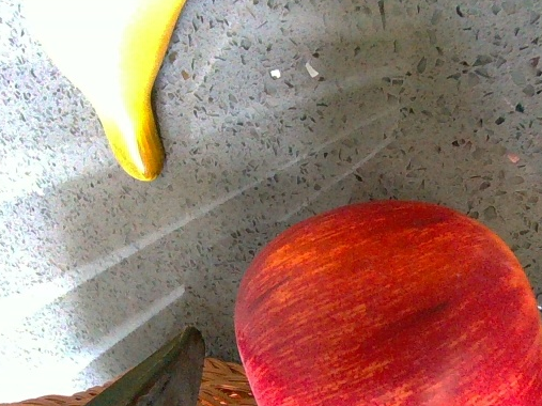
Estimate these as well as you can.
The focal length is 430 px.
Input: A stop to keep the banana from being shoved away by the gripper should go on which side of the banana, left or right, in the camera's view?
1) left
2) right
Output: 1
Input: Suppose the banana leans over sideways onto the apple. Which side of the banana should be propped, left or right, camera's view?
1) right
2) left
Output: 1
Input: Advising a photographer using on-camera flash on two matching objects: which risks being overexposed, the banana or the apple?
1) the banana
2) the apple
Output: 2
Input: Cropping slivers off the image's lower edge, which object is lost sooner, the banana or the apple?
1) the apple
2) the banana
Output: 1
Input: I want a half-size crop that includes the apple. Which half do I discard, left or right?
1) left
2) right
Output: 1
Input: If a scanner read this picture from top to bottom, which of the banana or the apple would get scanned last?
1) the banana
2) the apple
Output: 2
